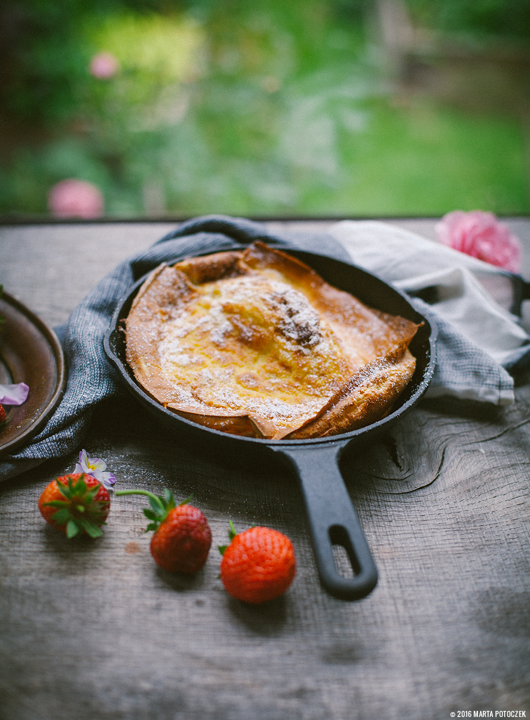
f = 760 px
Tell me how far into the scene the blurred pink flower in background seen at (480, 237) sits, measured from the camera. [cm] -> 67.4
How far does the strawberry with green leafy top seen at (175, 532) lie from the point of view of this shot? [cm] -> 42.1
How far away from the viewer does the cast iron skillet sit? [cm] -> 43.4
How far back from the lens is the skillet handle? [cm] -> 40.8
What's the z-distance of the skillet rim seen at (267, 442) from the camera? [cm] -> 44.0
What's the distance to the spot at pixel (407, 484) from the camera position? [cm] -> 50.1
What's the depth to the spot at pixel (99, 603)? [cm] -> 42.1
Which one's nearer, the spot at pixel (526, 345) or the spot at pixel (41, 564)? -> spot at pixel (41, 564)
